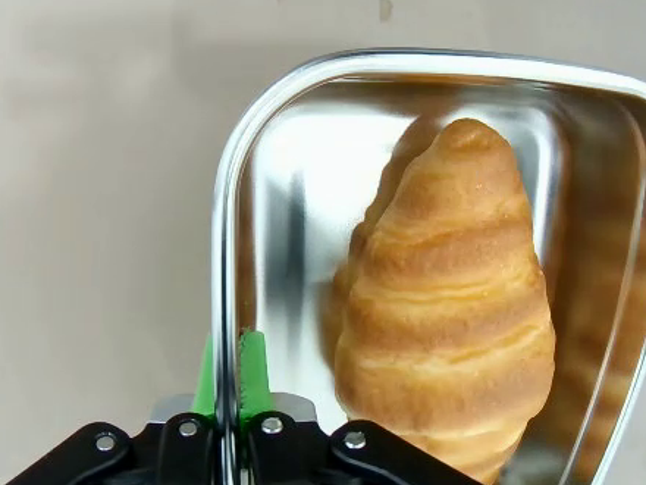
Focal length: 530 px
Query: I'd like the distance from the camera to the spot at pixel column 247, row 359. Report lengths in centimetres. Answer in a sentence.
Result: The spot at pixel column 247, row 359 is at a depth of 13.6 cm.
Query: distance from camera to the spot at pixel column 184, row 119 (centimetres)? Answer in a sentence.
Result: The spot at pixel column 184, row 119 has a depth from the camera of 25.2 cm.
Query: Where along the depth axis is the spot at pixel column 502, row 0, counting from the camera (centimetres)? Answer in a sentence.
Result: The distance from the camera to the spot at pixel column 502, row 0 is 26.1 cm.
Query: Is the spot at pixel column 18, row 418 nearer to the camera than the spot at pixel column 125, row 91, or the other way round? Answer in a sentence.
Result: Between the spot at pixel column 18, row 418 and the spot at pixel column 125, row 91, the nearer to the camera turns out to be the spot at pixel column 125, row 91.
